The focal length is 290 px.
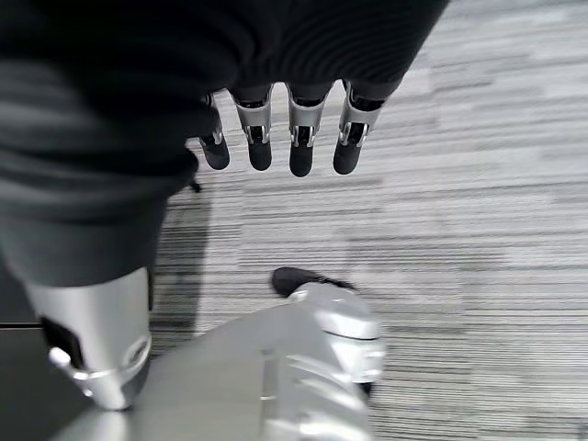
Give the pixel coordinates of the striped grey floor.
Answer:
[478, 183]

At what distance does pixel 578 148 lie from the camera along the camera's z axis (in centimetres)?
58.9

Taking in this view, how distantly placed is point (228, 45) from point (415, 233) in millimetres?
614

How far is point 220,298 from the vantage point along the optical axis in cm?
64.3

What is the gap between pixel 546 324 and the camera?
518 millimetres

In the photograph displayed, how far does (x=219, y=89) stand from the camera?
0.239ft

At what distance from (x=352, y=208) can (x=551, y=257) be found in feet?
1.24

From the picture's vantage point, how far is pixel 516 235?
0.57 m

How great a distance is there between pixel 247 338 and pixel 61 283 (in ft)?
0.37

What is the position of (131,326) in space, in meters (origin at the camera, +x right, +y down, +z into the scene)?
(-0.040, 0.025, 0.079)

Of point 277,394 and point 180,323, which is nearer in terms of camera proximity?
point 277,394

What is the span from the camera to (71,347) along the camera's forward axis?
0.234 ft

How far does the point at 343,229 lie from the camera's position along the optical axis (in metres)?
0.63

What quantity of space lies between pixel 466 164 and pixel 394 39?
2.197ft

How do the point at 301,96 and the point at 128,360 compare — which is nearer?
the point at 128,360

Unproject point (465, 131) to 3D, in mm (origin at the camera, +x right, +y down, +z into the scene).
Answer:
(408, -225, 642)

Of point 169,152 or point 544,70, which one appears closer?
point 169,152

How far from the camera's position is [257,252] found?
655 mm
